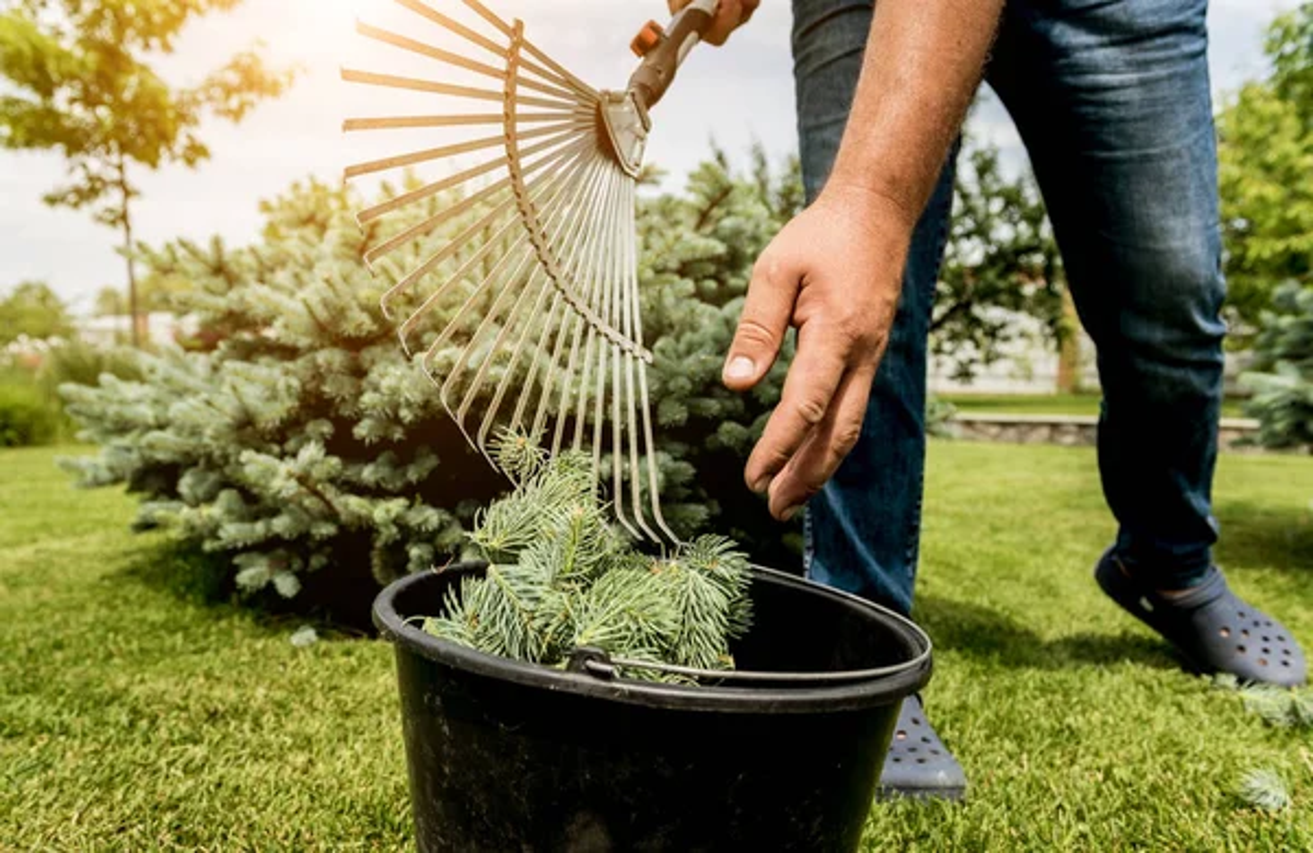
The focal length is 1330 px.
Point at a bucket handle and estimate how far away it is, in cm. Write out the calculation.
Position in the image: (799, 679)
Edge pixels: (567, 665), (922, 661)
Span in pixels = √((922 - 567)² + (665 - 661)²) = 355 px
Physical span ≈ 18.4 cm
Distance from the camera = focal length · physical span / span in pixels = 1330 · 18.4 / 355 = 68.9 cm
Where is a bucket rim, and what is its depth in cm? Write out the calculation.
Position in the image: (672, 694)
Edge pixels: (384, 637), (926, 676)
Span in pixels = √((926 - 384)² + (676 - 637)²) = 543 px
Physical span ≈ 28.6 cm
Distance from the camera = focal length · physical span / span in pixels = 1330 · 28.6 / 543 = 70.1 cm
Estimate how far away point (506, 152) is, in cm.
91.7
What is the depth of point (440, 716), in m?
0.762
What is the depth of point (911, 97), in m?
0.828
